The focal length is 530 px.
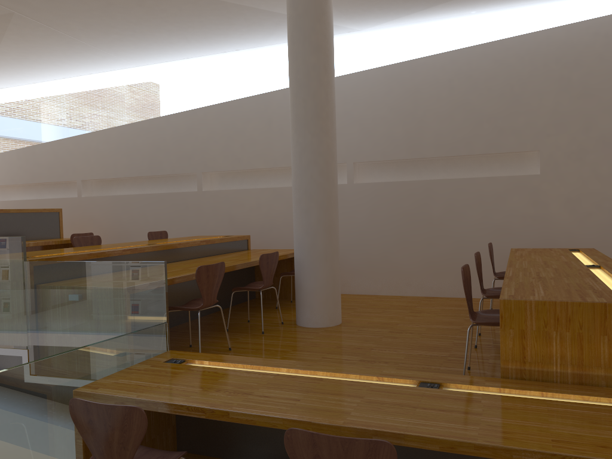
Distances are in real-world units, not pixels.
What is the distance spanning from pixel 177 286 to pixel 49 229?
3.14m

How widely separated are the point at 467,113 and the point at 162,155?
4212mm

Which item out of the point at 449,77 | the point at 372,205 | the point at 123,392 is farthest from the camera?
the point at 372,205

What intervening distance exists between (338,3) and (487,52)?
1762mm

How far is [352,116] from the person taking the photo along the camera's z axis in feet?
21.5

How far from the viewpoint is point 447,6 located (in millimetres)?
5746

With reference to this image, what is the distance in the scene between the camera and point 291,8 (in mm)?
4776

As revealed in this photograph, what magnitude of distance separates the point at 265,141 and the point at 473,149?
2642mm

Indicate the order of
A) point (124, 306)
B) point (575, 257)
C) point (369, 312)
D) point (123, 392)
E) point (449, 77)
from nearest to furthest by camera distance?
point (123, 392), point (124, 306), point (575, 257), point (369, 312), point (449, 77)

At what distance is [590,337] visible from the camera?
2393mm

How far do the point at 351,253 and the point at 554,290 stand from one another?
13.0 ft

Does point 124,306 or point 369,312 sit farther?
point 369,312

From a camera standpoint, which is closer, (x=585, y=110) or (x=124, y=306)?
(x=124, y=306)

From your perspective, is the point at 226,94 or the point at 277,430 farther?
the point at 226,94

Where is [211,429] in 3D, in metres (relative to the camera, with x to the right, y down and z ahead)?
(-0.56, 1.17, 3.11)

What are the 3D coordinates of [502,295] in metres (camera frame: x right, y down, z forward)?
(0.97, 0.33, 2.61)

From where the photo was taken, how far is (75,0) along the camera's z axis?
18.6ft

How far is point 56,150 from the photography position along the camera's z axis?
27.5 ft

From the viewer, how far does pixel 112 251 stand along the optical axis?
4.33m

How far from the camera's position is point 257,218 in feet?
23.3

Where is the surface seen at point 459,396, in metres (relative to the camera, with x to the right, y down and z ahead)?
(0.66, 0.72, 2.30)

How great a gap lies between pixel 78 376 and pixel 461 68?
515 cm

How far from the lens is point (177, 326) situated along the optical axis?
5044 mm
